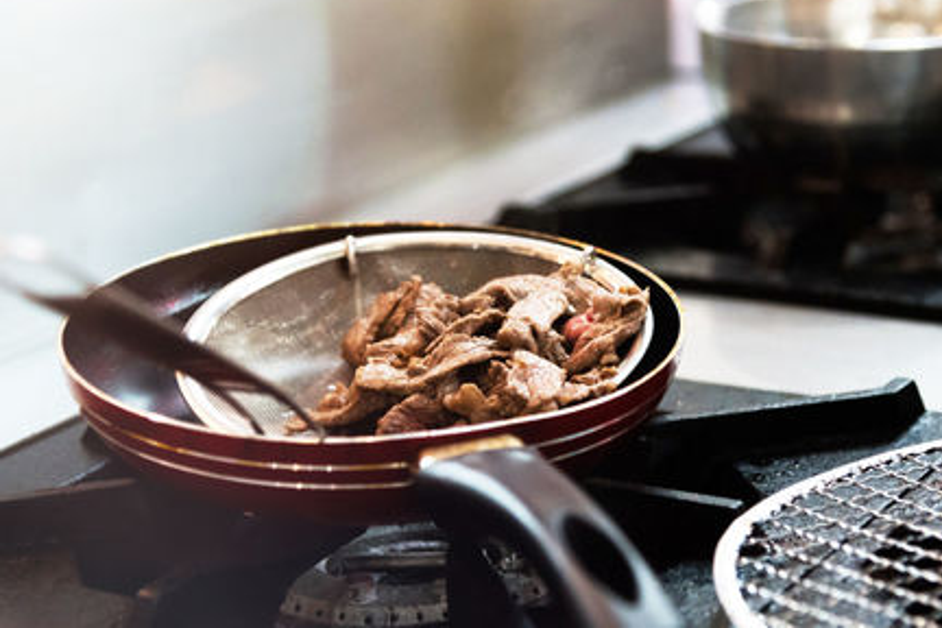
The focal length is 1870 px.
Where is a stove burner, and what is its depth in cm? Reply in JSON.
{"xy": [910, 238], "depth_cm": 118.7}
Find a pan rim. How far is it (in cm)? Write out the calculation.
Position in the image: (371, 439)
Opposite edges: (62, 365), (681, 321)
Apparent size = sqrt((681 - 62)^2 + (365 - 321)^2) = 621 px
True size: about 25.0 cm
Depth = focal length * true size / apparent size = 1870 * 25.0 / 621 = 75.3 cm
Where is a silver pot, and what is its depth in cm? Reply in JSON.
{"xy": [886, 70], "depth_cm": 110.7}
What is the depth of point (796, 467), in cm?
88.5
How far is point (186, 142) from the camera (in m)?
1.161
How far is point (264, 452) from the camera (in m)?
0.754
